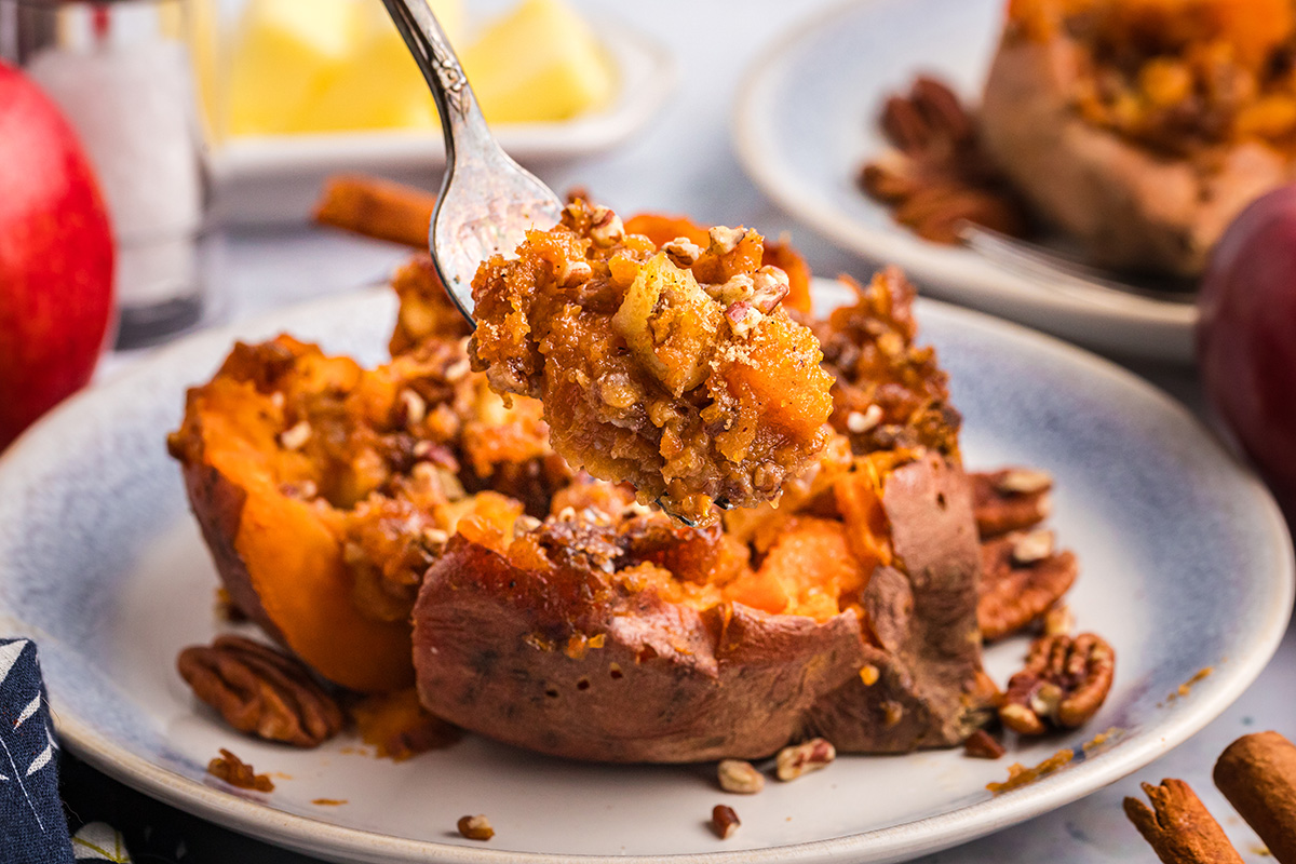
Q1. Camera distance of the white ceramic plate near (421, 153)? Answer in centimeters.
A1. About 58.0 centimeters from the camera.

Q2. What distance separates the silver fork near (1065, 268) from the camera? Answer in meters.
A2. It's 0.548 meters away.

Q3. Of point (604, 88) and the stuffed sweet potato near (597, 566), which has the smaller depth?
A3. The stuffed sweet potato near (597, 566) is nearer.

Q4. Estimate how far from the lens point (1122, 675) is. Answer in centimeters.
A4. 41.2 centimeters, roughly.

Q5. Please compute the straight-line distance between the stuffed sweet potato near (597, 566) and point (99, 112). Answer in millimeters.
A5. Around 221 millimeters, point to point.

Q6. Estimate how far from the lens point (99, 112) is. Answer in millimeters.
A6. It's roughly 532 millimeters from the lens.

